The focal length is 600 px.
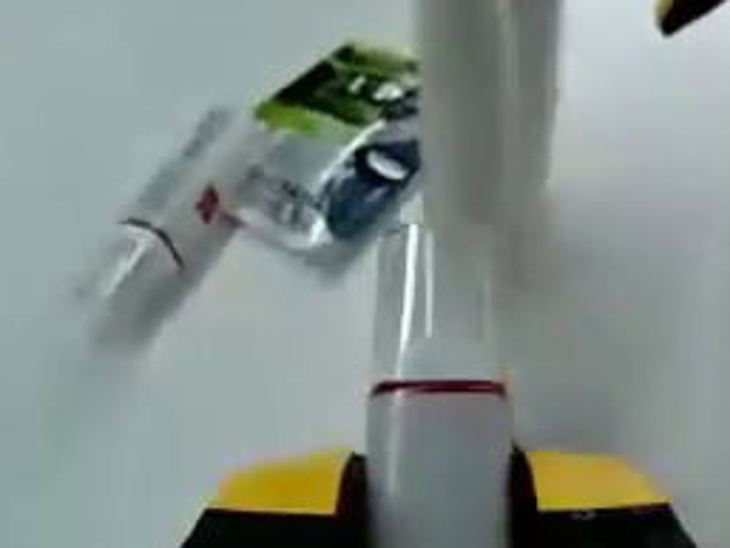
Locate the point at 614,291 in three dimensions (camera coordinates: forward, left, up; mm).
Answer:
(233, -102, -9)

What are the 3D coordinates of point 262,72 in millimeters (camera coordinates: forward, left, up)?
(372, 68, 129)

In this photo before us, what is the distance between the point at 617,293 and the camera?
9.14 inches

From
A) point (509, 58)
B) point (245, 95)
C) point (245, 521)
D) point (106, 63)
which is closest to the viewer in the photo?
point (245, 521)

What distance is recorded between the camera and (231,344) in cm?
24.1

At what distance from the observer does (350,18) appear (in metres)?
0.409

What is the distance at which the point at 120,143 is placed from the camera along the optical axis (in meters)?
0.341

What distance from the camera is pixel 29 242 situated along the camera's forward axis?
296 mm

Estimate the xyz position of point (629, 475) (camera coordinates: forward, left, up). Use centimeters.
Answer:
(9.1, -4.3, -3.5)

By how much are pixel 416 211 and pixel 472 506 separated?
0.187 meters

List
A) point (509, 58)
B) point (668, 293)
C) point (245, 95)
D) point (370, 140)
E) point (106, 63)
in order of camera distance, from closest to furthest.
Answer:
point (509, 58), point (668, 293), point (370, 140), point (245, 95), point (106, 63)

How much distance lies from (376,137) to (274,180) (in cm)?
5.7

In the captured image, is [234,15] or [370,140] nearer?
[370,140]

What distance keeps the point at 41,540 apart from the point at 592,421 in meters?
0.210

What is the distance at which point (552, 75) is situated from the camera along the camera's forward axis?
205 millimetres

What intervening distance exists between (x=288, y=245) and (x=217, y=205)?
0.040 meters

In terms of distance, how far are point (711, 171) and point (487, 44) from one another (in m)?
0.189

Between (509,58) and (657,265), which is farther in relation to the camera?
(657,265)

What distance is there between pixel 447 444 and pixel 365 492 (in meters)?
0.018

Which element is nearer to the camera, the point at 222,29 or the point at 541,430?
the point at 541,430

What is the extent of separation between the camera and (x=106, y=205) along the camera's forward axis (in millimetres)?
306

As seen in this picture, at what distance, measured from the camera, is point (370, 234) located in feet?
0.883

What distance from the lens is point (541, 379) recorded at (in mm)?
214
